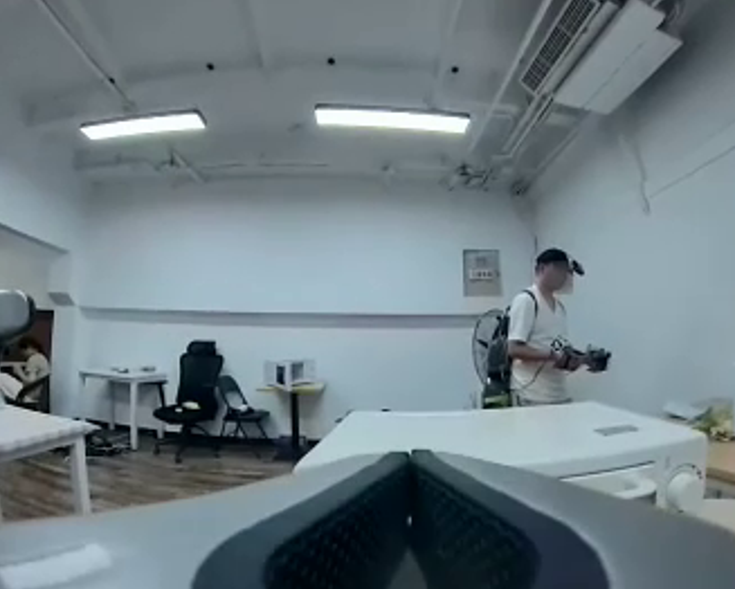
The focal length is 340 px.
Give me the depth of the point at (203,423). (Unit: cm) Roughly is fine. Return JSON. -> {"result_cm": 356}
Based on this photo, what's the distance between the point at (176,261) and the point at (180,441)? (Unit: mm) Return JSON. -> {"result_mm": 2040}
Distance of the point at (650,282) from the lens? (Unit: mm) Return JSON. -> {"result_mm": 2009}
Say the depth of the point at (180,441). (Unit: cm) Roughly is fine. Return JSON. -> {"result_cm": 323}
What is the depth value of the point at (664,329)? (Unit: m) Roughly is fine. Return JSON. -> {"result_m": 1.88}
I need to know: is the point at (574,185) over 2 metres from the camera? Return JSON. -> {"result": true}
